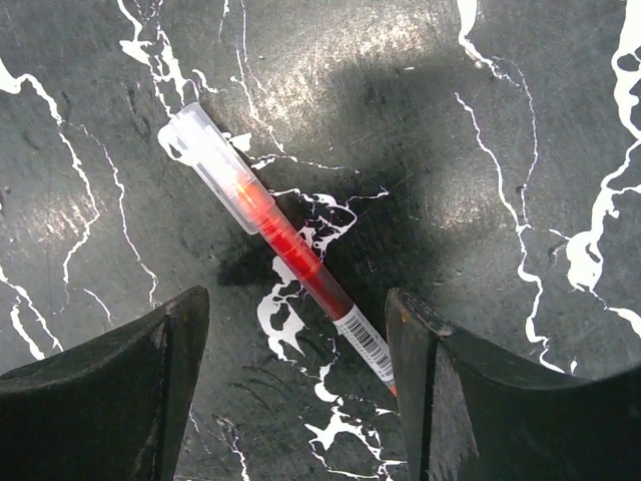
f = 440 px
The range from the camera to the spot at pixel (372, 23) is 12.7 cm.
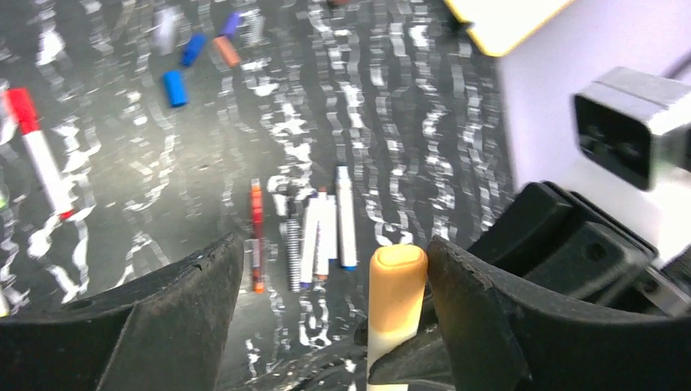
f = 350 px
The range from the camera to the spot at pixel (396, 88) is 53.0 cm.
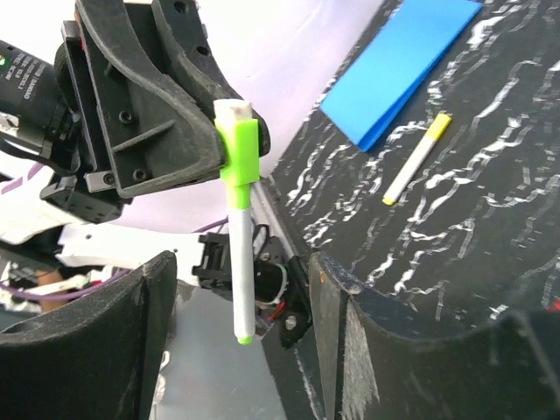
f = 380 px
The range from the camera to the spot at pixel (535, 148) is 35.9 cm.
